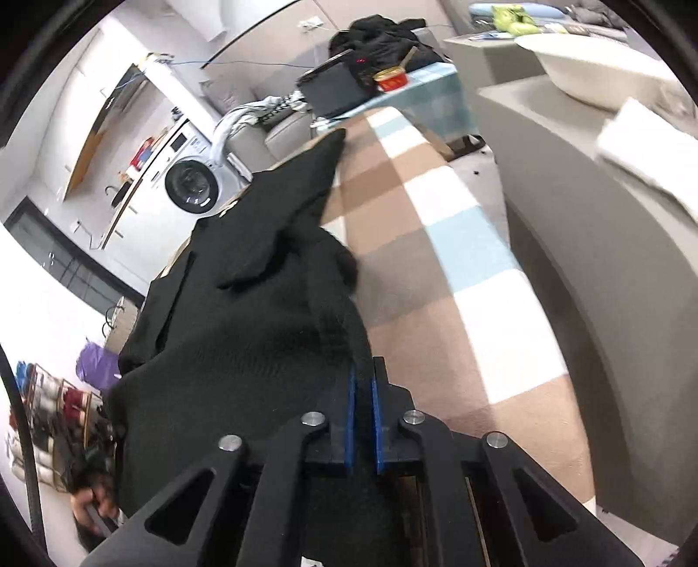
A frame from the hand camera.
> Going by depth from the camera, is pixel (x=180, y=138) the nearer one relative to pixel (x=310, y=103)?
no
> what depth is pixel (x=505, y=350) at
around 12.8 centimeters
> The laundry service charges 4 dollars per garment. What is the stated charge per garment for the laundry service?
The stated charge is 4 dollars per garment.
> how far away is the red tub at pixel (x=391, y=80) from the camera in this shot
around 79.7 centimeters
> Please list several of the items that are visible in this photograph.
Dark garment, checked tablecloth, washing machine, white basin, white cloth, purple bag
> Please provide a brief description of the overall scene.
A gripper is positioned above a dark garment spread on a table with a checked covering. The surrounding room contains a front-loading washing machine, a grey counter holding a white basin, and various items in the background. The view is tilted and has dark, rounded corners.
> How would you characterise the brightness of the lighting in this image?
Bright, with some overexposed areas
